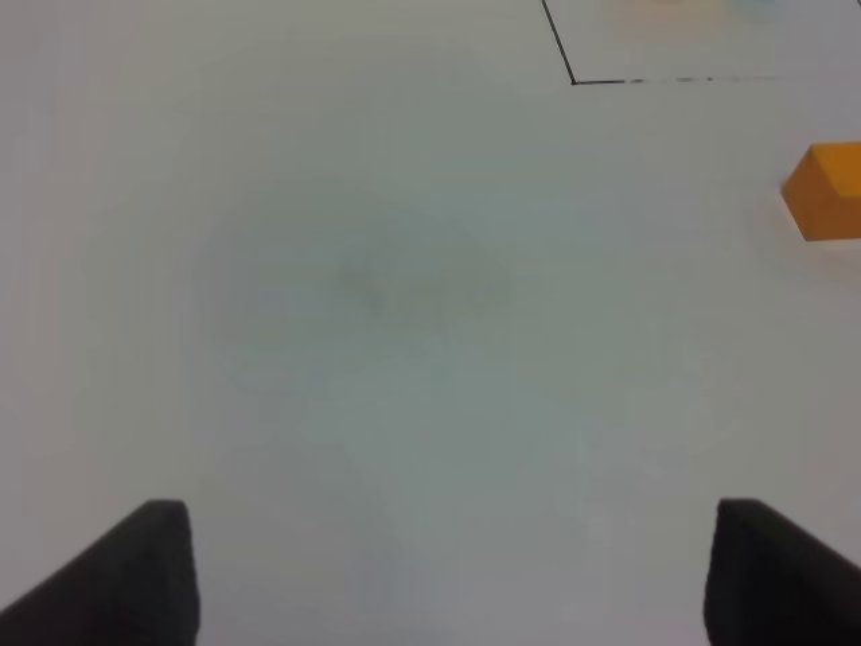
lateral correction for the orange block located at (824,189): Right by 20.1 centimetres.
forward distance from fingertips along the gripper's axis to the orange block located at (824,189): 32.4 centimetres.
